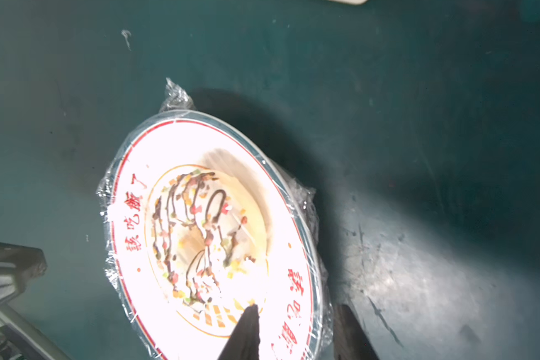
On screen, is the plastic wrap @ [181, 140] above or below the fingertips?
above
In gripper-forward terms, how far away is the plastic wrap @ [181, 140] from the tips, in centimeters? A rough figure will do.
9
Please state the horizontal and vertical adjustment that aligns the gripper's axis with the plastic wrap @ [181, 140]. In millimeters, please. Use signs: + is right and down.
[-65, -29]
